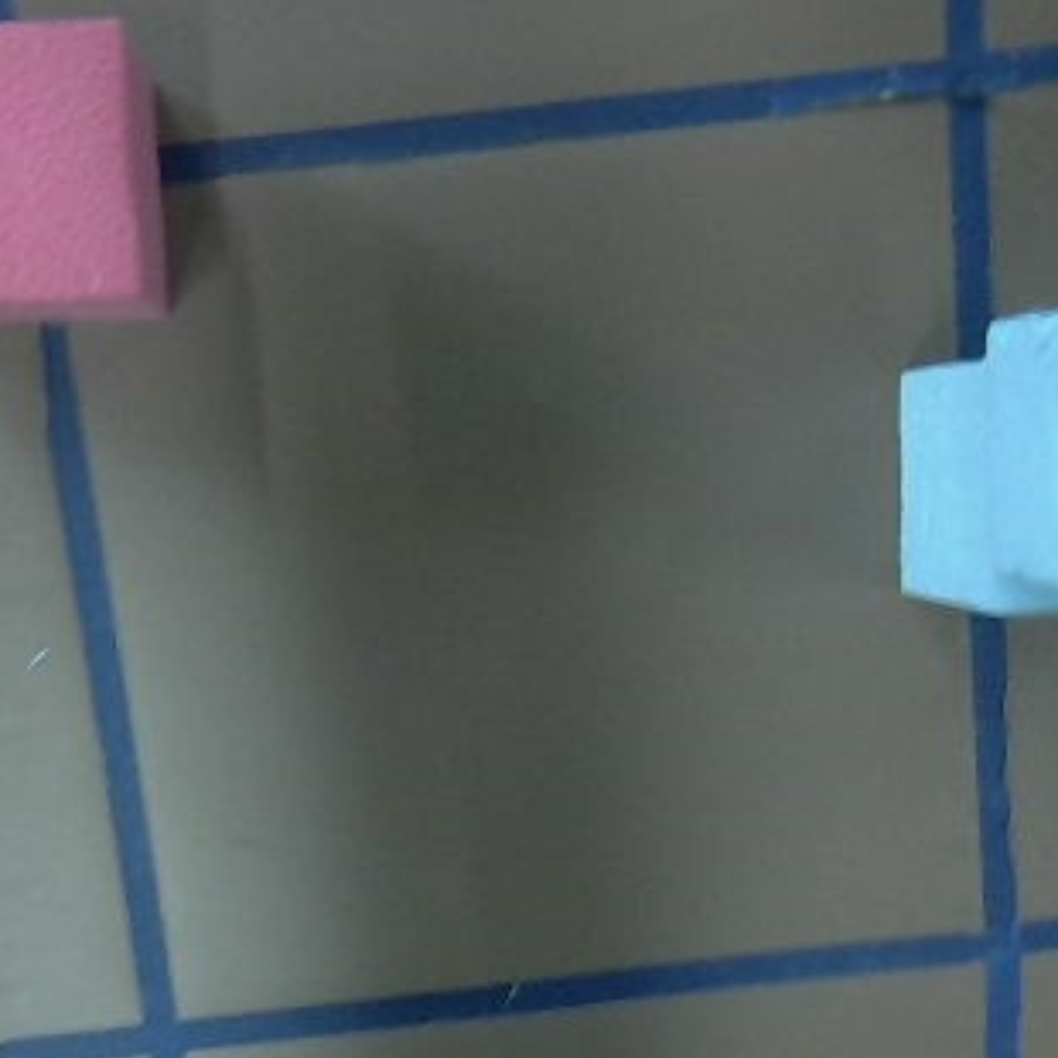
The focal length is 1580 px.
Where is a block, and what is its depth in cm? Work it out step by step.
Pixel: (8, 134)
Opposite edges: (5, 25), (11, 319)
Size in the image = √((11 − 5)² + (319 − 25)²) = 294 px
True size ≈ 6.2 cm
Distance from the camera = focal length × true size ÷ size in the image = 1580 × 6.2 ÷ 294 = 33.3 cm
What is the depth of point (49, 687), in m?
0.434
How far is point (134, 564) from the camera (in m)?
0.428
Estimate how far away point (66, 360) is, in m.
0.418
